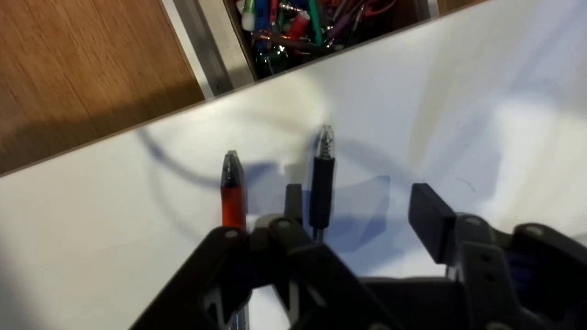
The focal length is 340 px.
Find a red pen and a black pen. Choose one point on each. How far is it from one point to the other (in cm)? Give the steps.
Red pen: at (233, 206), depth ≈ 16.5 cm
Black pen: at (322, 188), depth ≈ 17.0 cm
Offset in the image plane ≈ 4.5 cm
Depth offset = 17.0 - 16.5 = 0.5 cm
Distance = √(offset in the image plane² + depth offset²) = √(4.5² + 0.5²) = 4.5 cm
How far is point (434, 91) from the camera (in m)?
0.171
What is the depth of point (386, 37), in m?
0.162
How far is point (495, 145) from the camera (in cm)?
18.3
